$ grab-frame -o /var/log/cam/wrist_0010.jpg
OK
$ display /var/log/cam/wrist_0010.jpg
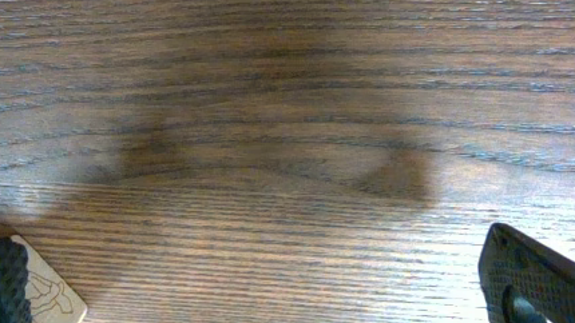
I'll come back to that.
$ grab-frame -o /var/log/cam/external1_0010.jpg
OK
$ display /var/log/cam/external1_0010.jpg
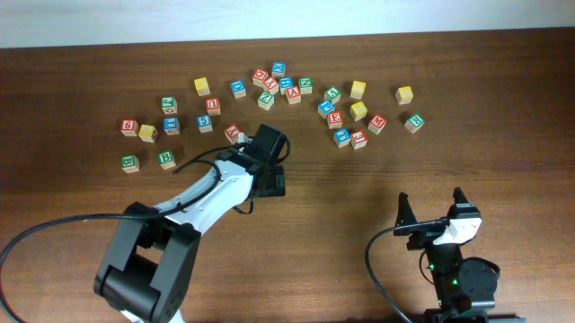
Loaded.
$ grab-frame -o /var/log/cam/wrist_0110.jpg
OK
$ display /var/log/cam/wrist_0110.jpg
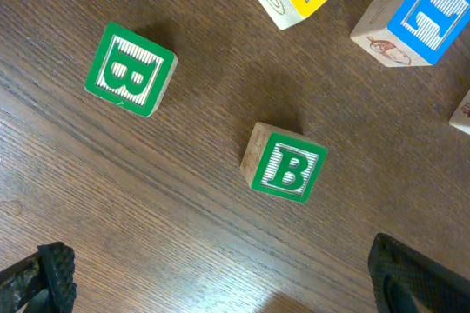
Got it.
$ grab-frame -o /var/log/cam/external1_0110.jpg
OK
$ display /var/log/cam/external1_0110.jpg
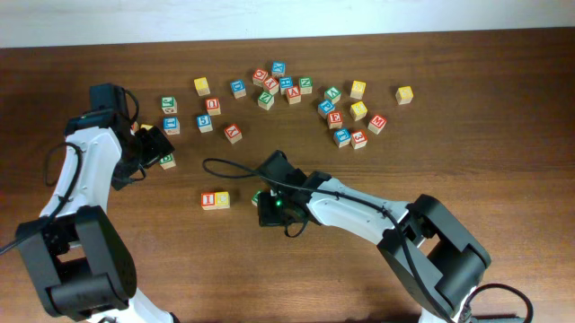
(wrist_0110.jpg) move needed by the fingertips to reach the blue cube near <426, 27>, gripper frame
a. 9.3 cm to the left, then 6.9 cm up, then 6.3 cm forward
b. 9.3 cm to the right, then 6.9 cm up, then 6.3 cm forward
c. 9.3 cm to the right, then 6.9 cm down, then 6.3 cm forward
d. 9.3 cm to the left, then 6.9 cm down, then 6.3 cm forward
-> b. 9.3 cm to the right, then 6.9 cm up, then 6.3 cm forward
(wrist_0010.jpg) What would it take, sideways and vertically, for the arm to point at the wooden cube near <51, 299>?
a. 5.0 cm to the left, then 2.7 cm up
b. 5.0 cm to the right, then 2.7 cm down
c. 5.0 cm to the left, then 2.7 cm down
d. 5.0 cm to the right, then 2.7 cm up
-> c. 5.0 cm to the left, then 2.7 cm down
